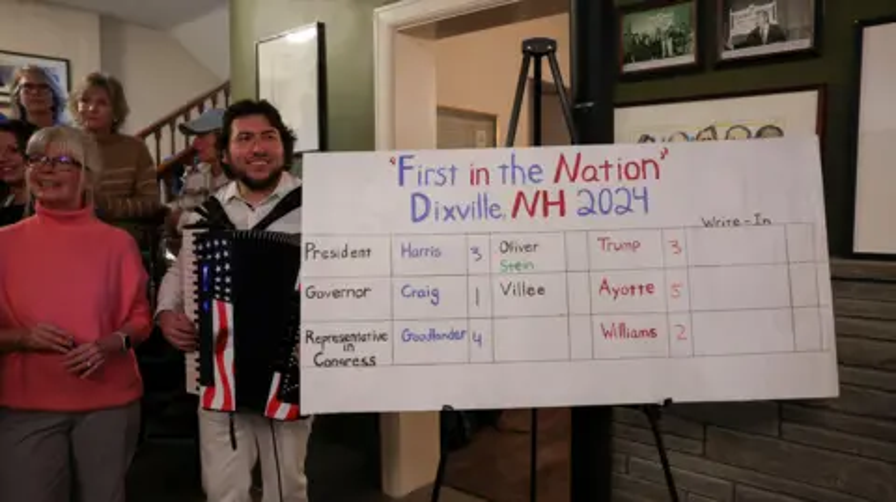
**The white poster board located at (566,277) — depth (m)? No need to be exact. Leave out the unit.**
1.8

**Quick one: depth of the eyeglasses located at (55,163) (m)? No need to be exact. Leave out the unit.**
2.0

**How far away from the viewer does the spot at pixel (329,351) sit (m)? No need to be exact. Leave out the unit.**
1.8

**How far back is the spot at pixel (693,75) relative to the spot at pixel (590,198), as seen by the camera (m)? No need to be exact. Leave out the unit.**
0.4

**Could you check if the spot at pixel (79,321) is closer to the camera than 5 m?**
Yes

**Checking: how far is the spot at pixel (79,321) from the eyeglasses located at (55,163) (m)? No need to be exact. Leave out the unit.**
0.4

